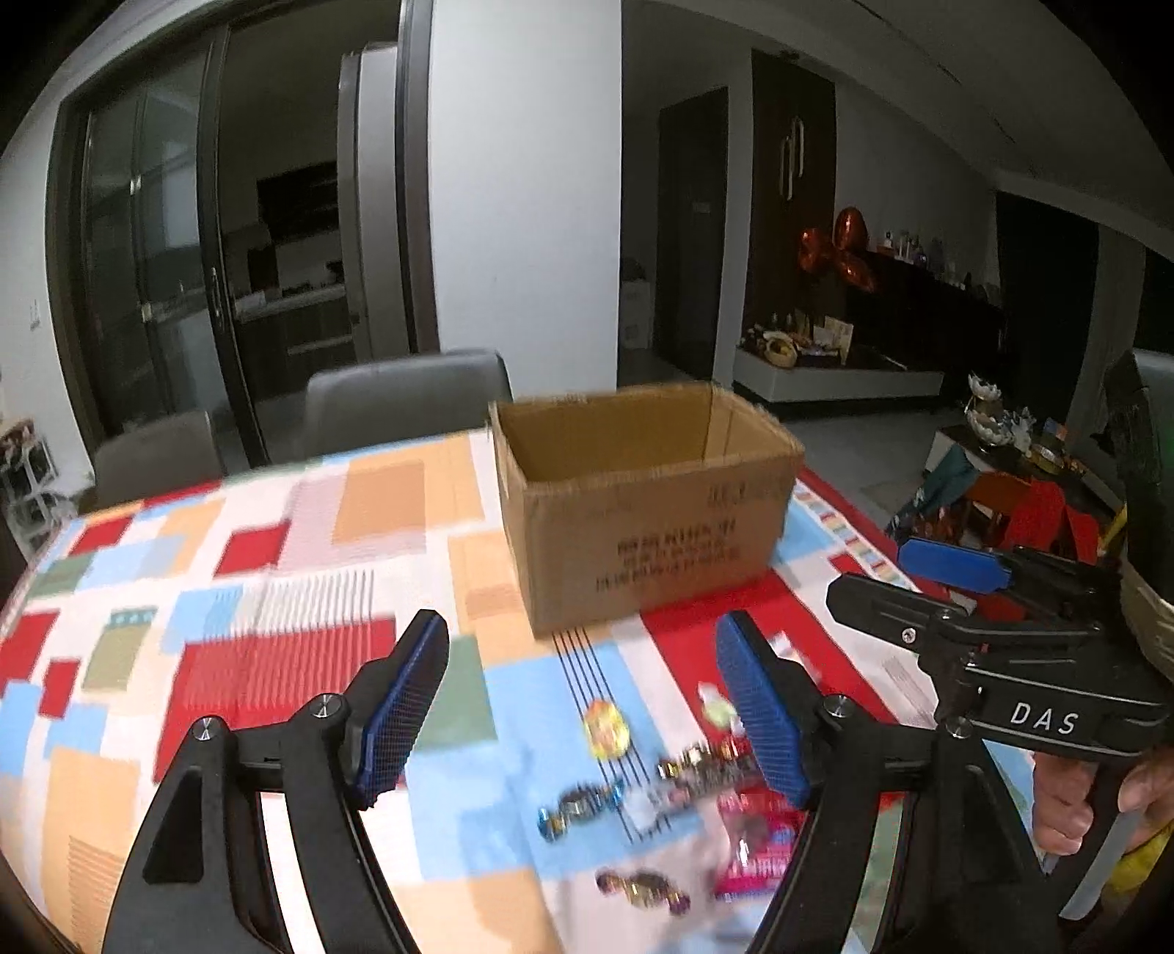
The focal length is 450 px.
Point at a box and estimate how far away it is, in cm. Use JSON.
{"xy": [637, 498], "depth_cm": 30.5}
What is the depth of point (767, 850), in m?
0.191
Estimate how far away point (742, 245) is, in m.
2.195
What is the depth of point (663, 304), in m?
3.286
